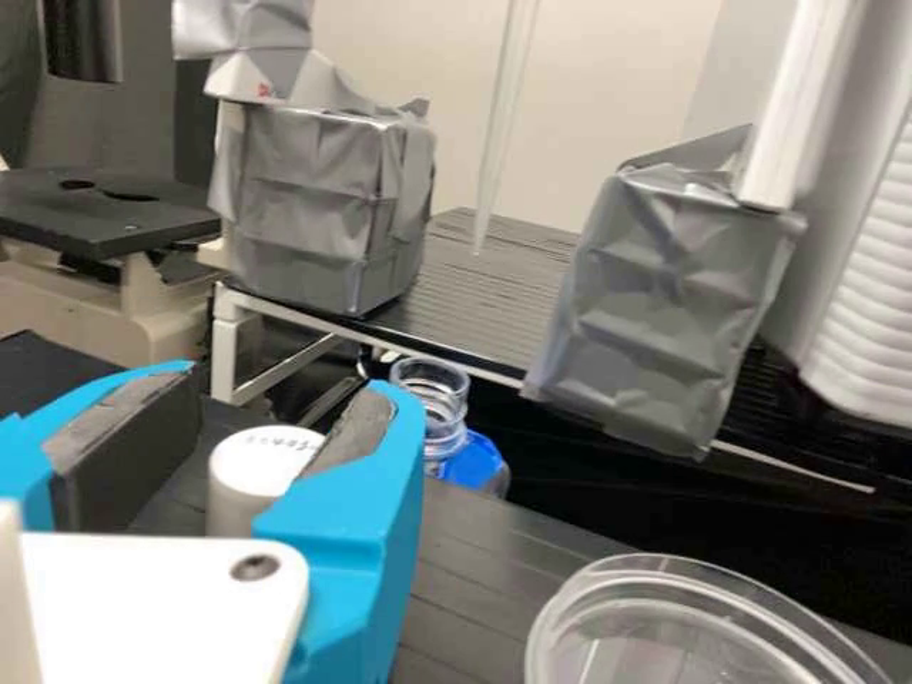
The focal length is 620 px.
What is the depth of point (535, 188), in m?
0.841
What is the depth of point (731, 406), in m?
0.349
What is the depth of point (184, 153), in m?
1.085
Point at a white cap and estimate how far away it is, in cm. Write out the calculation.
Pixel: (254, 463)
Edge pixels: (207, 522), (287, 426)
Size in the image = sqrt((287 - 207)^2 + (522 - 426)^2) = 125 px
True size: about 3.6 cm
Distance from the camera = focal length * true size / size in the image = 620 * 3.6 / 125 = 17.9 cm
